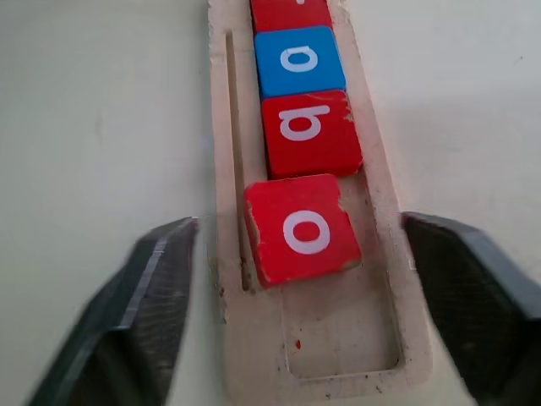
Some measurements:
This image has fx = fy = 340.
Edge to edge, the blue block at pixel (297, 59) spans 0.03 meters.
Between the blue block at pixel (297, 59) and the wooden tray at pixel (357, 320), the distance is 0.09 meters.
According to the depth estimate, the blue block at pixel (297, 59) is 0.13 meters from the camera.
